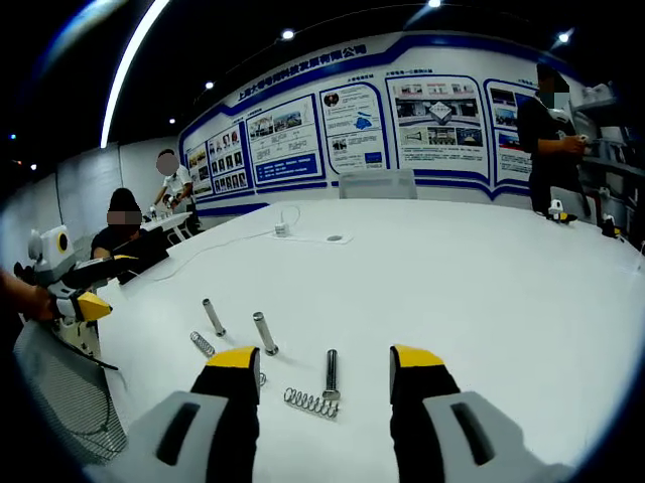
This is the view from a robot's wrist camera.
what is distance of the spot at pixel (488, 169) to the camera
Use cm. 147.9 centimetres from the camera.
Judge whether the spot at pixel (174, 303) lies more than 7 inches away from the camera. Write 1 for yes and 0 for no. 1
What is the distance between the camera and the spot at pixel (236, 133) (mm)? 2674 millimetres, roughly.
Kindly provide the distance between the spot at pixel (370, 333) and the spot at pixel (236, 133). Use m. Looks like 3.384 metres.
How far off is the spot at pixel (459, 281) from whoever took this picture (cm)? The camera is 30.4 centimetres from the spot at pixel (459, 281).
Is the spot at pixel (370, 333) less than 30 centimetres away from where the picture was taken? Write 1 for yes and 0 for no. 1
